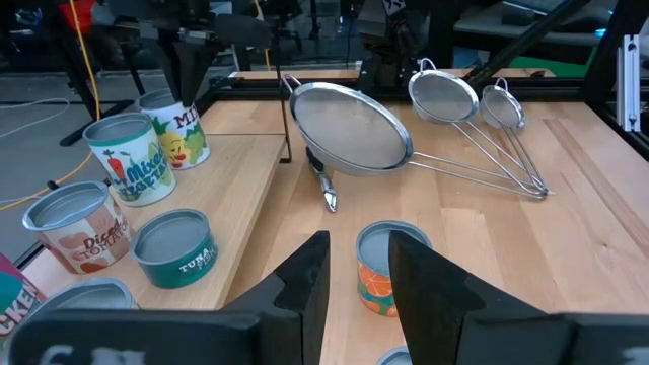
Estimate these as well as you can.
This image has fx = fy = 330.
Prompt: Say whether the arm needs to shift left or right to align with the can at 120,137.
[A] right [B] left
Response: [B] left

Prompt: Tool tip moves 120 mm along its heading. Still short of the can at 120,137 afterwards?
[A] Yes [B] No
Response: [A] Yes

